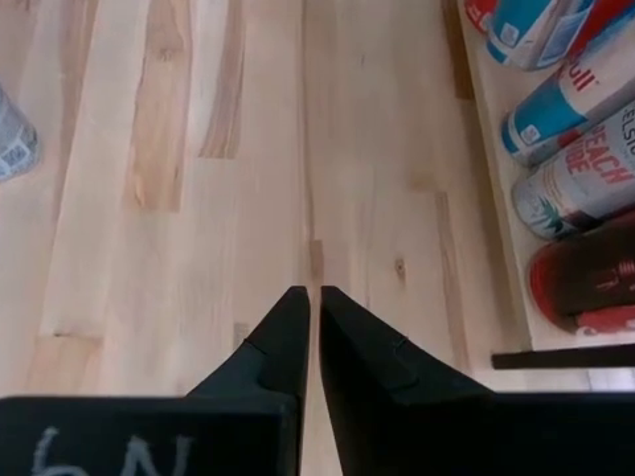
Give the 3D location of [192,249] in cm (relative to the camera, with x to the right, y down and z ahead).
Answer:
(-9.3, 0.8, 31.3)

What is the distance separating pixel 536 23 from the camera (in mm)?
284

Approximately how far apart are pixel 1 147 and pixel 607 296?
1.246ft

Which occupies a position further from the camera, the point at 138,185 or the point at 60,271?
the point at 138,185

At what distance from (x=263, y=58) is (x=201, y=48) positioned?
5.5 centimetres

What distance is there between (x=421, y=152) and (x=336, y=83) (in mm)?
97

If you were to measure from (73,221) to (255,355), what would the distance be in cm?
28.8

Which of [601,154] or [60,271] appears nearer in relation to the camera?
[601,154]

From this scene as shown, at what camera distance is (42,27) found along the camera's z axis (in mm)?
341

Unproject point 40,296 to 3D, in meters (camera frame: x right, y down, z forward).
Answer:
(-0.192, 0.041, 0.279)

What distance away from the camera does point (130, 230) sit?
307 millimetres

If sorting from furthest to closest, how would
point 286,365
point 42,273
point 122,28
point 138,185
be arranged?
1. point 122,28
2. point 138,185
3. point 42,273
4. point 286,365

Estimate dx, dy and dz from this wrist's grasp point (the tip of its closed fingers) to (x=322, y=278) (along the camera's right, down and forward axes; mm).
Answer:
(2, 13, 218)

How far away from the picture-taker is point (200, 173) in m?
0.332

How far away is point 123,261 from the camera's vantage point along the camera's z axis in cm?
29.9

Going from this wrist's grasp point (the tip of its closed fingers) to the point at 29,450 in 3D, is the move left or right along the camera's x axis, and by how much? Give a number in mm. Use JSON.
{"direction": "left", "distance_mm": 25}

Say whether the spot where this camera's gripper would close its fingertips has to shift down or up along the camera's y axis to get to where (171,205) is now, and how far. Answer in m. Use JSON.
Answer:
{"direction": "up", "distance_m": 0.042}

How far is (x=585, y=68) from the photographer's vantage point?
26.7 centimetres

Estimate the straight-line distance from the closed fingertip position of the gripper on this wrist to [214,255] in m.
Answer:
0.220

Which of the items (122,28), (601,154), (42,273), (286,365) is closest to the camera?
(286,365)

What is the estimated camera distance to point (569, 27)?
28.5 cm

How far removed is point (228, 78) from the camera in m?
0.365

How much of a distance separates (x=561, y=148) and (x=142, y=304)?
0.311 m

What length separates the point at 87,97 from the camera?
0.331m

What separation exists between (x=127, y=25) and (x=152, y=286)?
23.4 cm

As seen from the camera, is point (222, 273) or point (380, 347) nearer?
point (380, 347)

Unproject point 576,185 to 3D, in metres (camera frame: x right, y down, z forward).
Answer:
(0.155, -0.032, 0.272)
